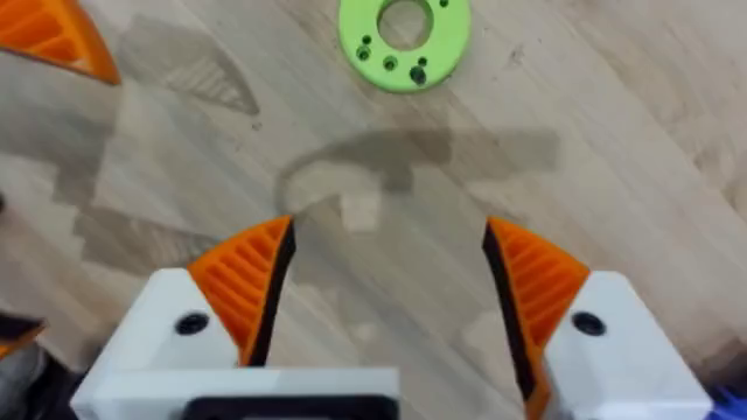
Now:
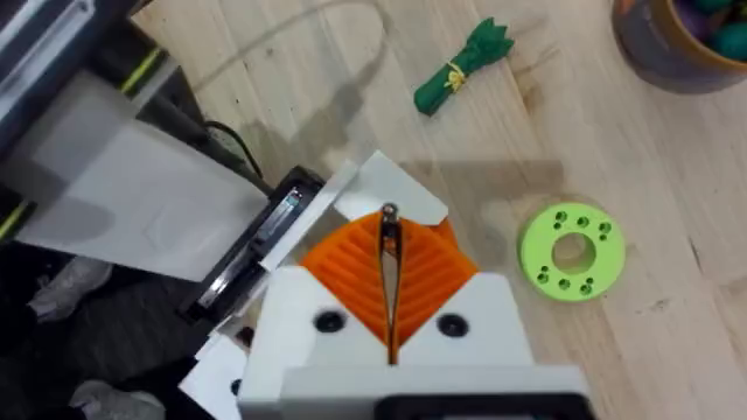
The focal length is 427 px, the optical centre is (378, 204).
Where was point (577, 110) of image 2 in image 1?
out of view
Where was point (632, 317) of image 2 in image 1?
[489, 88]
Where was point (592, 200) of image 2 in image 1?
out of view
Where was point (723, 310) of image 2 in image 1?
[586, 32]
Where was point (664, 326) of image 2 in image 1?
[529, 81]
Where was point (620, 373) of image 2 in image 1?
[505, 162]
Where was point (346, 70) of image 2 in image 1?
out of view
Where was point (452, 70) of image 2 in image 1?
out of view
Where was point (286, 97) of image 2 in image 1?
out of view
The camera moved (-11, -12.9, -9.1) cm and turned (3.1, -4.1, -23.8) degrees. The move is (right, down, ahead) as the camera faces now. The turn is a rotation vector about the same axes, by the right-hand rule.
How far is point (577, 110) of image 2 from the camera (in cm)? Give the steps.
Same point in image 1: out of view, so can't triangulate
Depth ≈ 38.4 cm
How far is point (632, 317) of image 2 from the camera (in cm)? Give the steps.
Same point in image 1: (489, 88)
Lens distortion: small
Corrected for the turn = (489, 88) rotated by (-3.1, 4.1, 23.8) degrees = (554, 171)
Parallax in y = 171 − 317 = -146 px
Pixels from centre = 171 − 204 = -33 px
Depth = (focal length × move down − pixels from centre × move ahead) / parallax = (427 × (-12.9) − (-33) × (-9.1)) / (-146) = (-5508.3 − 300.3) / (-146) = -5808.6 / (-146) = 39.8 cm
